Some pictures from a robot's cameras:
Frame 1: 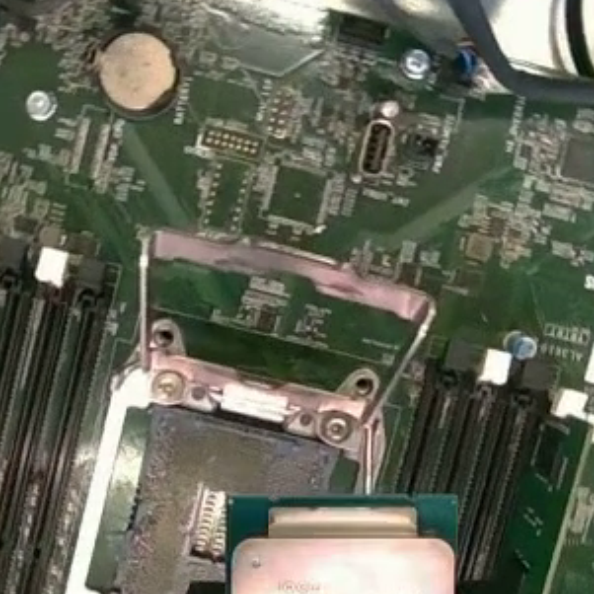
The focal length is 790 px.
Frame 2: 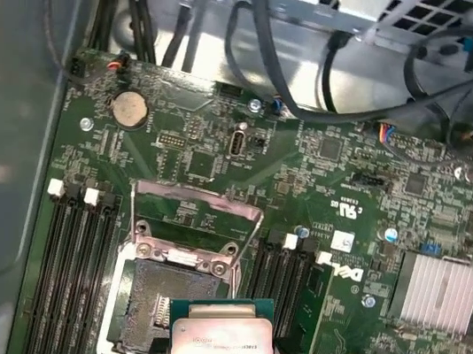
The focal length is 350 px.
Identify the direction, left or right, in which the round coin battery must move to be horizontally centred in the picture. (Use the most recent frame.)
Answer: right
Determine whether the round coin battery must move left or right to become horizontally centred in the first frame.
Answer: right
